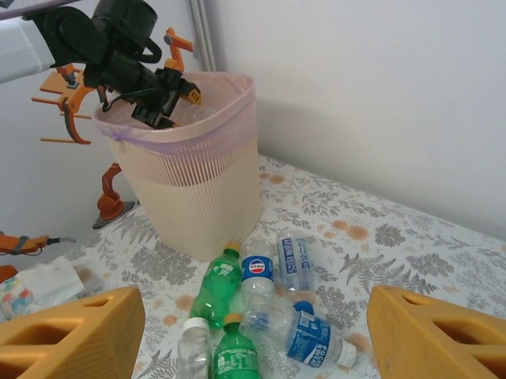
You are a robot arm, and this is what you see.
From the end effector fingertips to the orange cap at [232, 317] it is 41.3 cm.
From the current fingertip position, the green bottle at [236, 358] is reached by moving 2.4 cm to the left, 30.6 cm down and 19.5 cm forward.
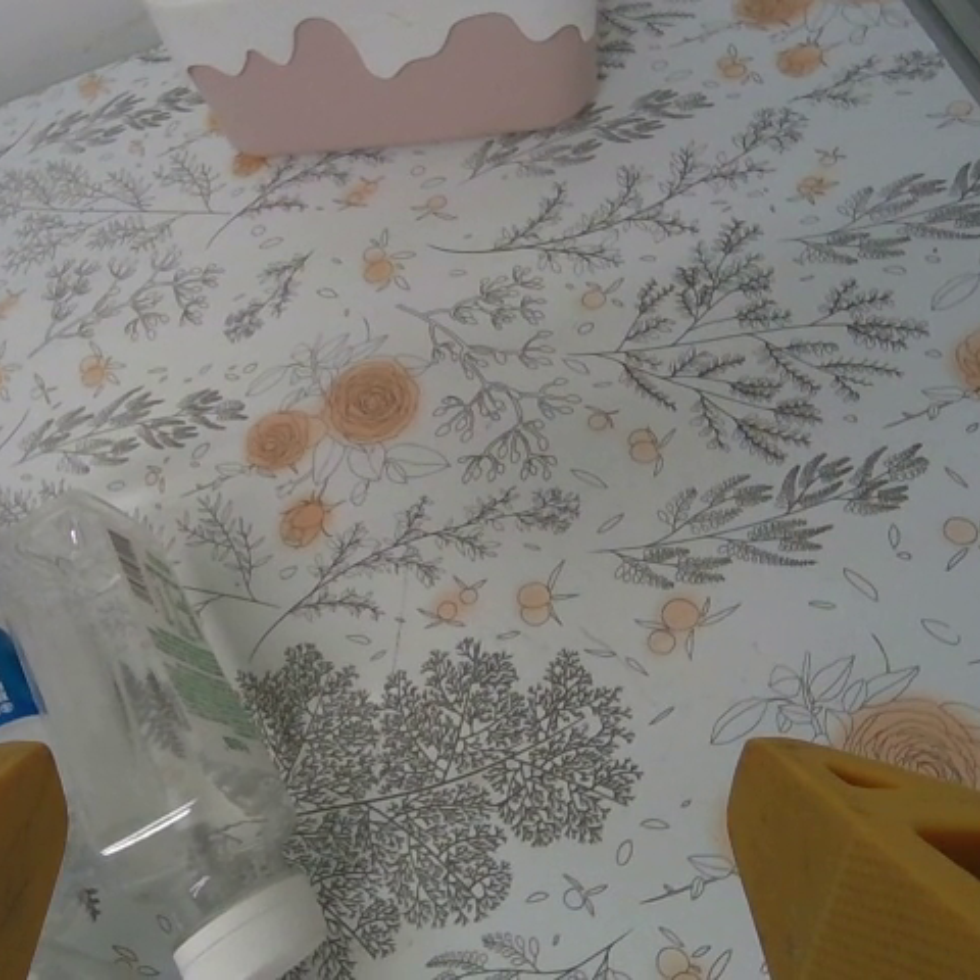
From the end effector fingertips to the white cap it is 14.7 cm.
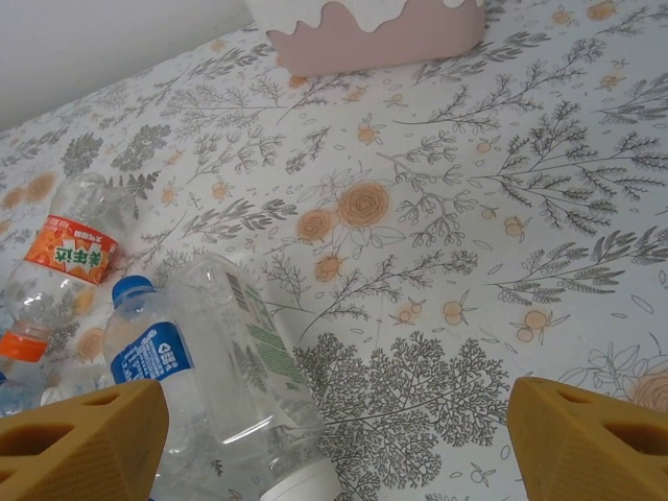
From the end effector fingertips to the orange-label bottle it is 31.7 cm.
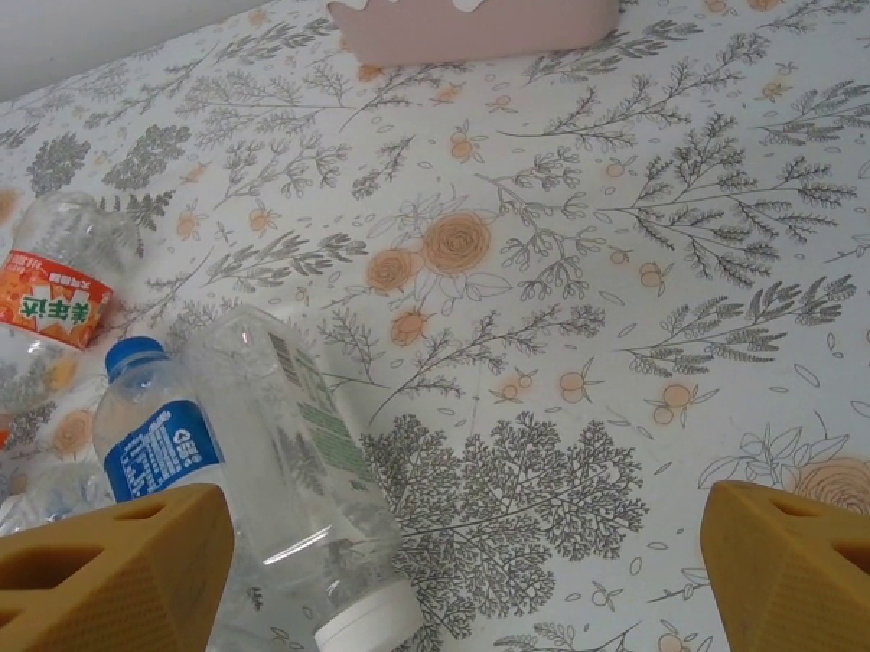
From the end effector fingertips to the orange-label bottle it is 33.0 cm.
